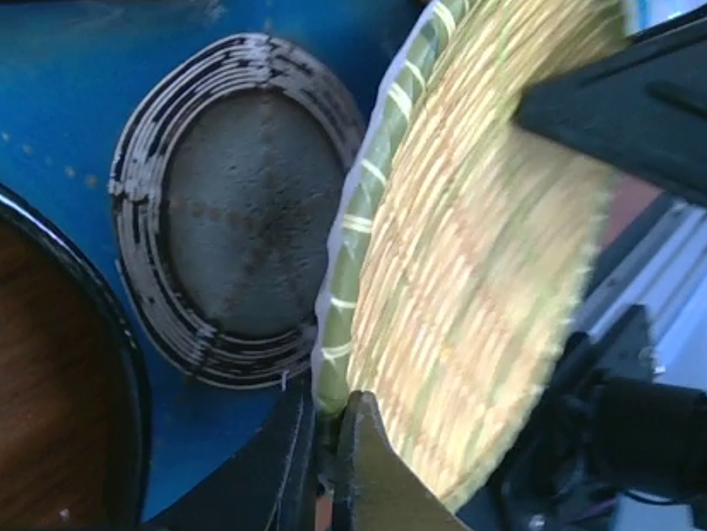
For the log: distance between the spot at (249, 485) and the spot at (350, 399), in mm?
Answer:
Around 44 millimeters.
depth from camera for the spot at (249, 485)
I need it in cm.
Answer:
Around 8.9 centimeters.
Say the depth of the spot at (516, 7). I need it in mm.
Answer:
Around 164 millimeters.
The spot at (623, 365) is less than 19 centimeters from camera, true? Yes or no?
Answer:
No.
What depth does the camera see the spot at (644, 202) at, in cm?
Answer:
Around 46.5 centimeters.
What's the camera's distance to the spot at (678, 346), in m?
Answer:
Around 0.519 meters.
